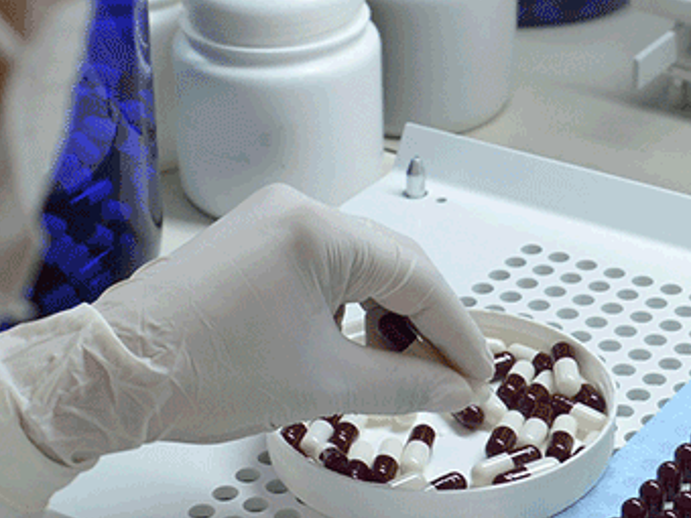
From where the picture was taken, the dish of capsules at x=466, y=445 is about 758 millimeters away.
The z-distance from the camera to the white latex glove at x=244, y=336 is 699 millimeters.
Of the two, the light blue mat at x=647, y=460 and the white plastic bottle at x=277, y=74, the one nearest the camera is the light blue mat.
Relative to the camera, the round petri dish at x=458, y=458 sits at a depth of 752 millimeters.
